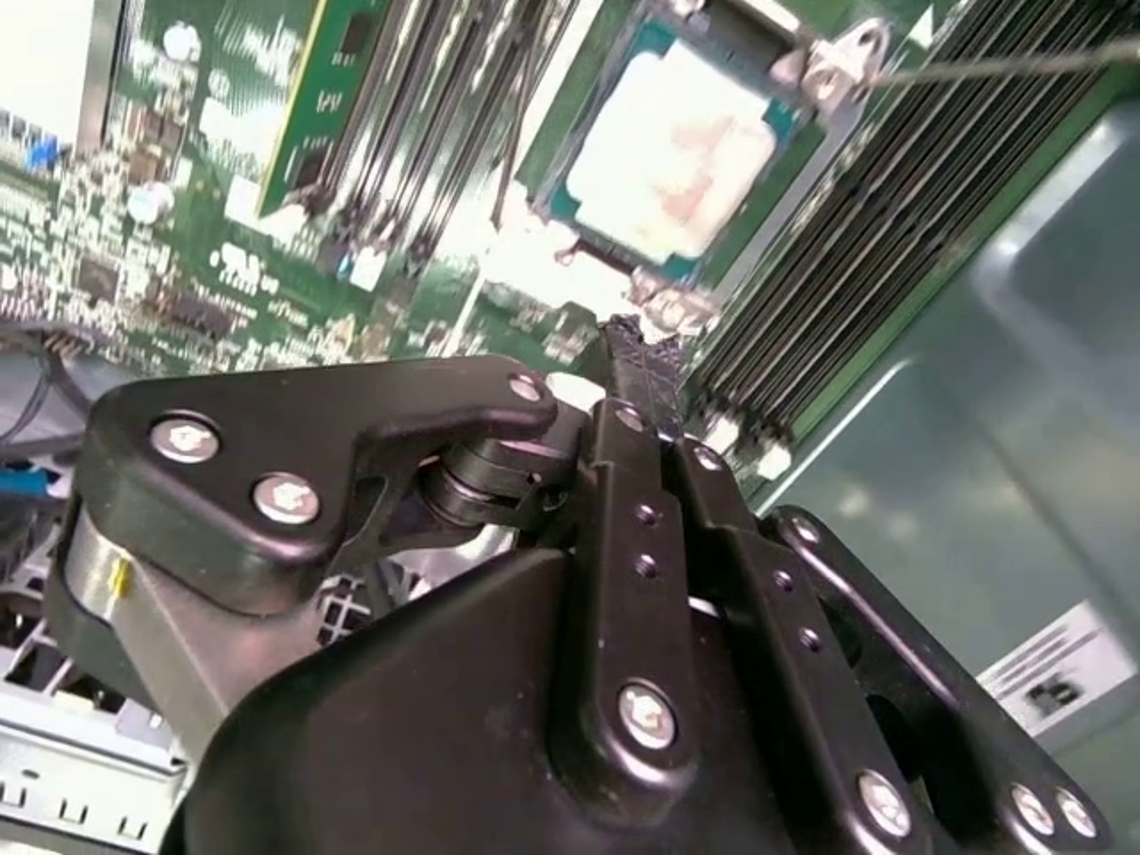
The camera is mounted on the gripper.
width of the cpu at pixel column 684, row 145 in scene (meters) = 0.04
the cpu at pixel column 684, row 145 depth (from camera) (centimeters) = 18
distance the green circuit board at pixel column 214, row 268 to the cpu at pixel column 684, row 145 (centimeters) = 14
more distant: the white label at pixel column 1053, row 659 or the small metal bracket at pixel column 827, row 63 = small metal bracket
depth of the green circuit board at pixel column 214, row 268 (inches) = 8
